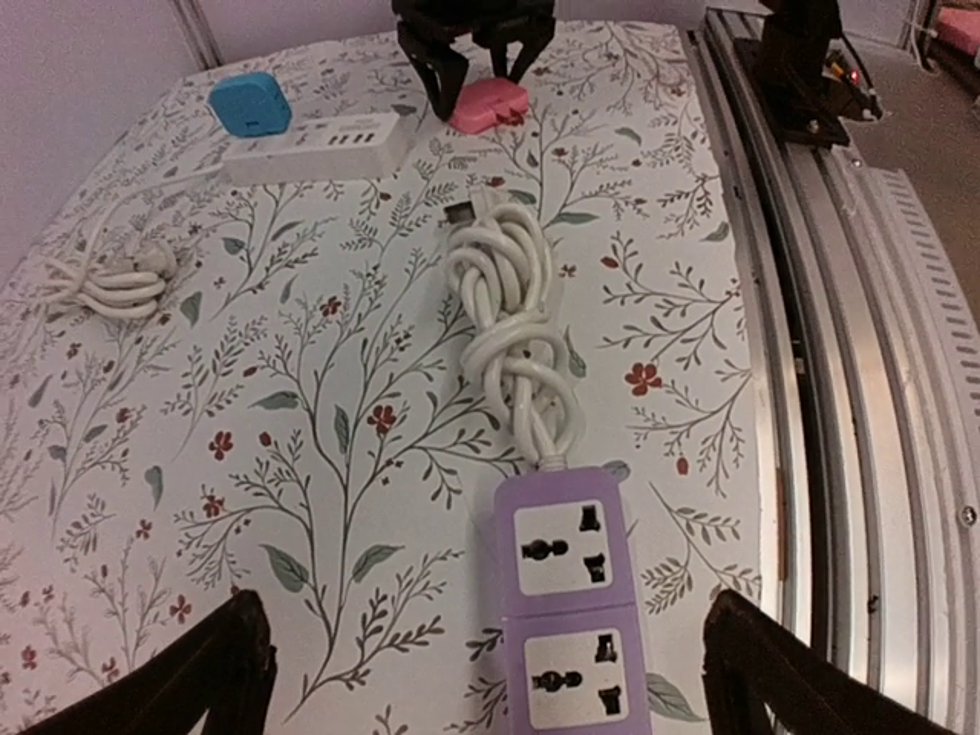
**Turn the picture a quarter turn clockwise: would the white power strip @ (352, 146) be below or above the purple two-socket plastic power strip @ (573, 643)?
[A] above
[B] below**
A

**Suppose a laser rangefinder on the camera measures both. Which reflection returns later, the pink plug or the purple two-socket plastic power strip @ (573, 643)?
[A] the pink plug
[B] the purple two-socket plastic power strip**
A

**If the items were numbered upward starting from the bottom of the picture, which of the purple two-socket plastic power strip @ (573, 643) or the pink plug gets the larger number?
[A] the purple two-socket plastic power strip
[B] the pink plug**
B

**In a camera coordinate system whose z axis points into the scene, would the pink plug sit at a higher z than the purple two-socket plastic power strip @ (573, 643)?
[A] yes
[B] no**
A

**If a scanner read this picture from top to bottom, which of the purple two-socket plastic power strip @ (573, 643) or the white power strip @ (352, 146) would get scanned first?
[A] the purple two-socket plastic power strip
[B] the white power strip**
B

